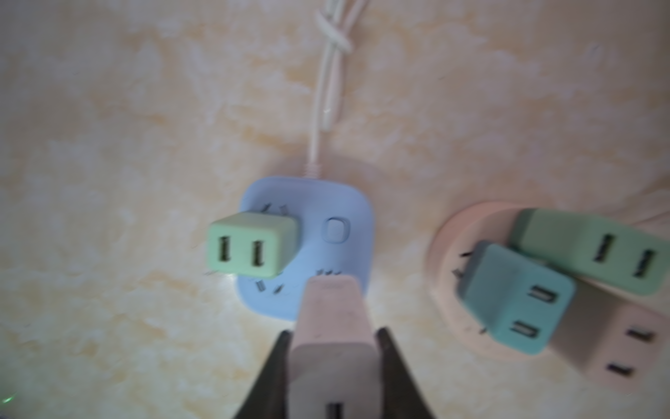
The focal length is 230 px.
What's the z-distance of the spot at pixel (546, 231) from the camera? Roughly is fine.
123 mm
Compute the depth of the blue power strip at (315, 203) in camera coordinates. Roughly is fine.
160 mm
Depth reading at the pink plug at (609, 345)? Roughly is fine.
109 mm
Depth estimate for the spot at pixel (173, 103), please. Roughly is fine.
193 mm
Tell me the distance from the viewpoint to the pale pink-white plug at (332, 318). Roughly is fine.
88 mm
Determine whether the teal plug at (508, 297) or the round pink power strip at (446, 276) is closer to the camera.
The teal plug
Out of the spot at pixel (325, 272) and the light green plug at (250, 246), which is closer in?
The light green plug at (250, 246)
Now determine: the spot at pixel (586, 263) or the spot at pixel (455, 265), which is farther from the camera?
The spot at pixel (455, 265)
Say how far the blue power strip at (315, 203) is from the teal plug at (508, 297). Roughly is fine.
117 mm
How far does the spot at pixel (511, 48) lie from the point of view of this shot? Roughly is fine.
165 mm
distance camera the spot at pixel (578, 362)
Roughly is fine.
116 mm
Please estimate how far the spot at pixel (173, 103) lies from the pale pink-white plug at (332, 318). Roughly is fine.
207 mm
